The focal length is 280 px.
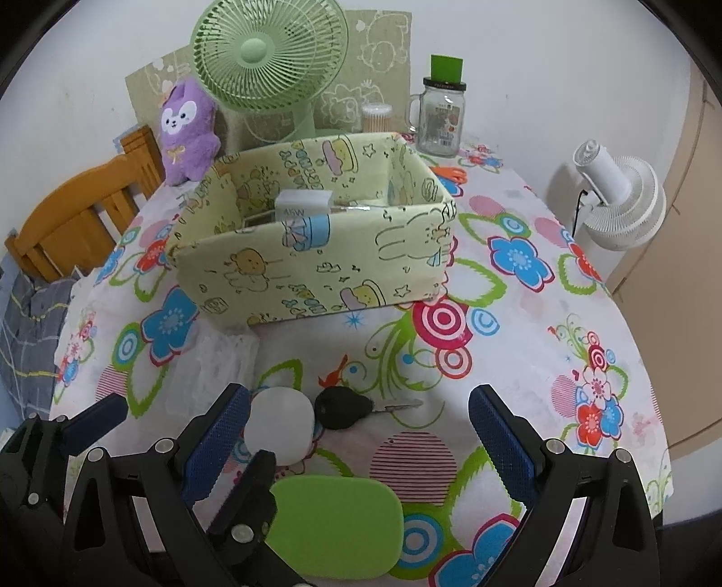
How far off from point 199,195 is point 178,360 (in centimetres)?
14.6

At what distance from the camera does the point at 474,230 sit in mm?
294

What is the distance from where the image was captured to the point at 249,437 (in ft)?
0.526

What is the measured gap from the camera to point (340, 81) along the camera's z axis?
0.406 metres

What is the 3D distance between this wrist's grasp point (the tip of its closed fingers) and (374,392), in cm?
6.8

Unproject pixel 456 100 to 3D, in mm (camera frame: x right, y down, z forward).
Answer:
(155, -333, 330)

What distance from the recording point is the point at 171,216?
14.14 inches

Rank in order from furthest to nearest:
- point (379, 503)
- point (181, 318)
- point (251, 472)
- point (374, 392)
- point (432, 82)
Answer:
1. point (432, 82)
2. point (181, 318)
3. point (374, 392)
4. point (379, 503)
5. point (251, 472)

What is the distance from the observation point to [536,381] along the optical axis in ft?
0.613

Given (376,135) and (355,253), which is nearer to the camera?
(355,253)

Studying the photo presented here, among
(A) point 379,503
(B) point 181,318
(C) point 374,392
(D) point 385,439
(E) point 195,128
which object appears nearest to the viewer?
(A) point 379,503

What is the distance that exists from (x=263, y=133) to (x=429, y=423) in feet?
1.933

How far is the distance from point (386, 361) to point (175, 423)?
182 mm

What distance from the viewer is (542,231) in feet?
0.976

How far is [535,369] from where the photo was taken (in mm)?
193

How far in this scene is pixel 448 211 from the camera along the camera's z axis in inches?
6.30

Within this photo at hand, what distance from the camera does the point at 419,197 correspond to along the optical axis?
202mm

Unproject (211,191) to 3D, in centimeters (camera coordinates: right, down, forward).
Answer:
(-13.6, -10.9, 21.5)

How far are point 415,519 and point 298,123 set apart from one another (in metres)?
0.523

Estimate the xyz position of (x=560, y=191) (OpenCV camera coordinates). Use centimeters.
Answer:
(60.7, -35.5, 62.2)

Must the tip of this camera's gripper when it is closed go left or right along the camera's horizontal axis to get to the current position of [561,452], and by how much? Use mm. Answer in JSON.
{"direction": "right", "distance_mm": 60}

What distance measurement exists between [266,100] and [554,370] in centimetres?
44.3

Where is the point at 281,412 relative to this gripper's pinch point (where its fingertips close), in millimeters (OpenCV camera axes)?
(-53, 32, 41)

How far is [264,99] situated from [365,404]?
37.4 centimetres

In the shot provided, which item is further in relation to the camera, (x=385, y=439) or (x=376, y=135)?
(x=376, y=135)

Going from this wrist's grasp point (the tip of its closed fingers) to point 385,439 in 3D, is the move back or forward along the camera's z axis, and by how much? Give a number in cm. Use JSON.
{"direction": "forward", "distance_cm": 4.3}

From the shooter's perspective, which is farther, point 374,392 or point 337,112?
point 337,112
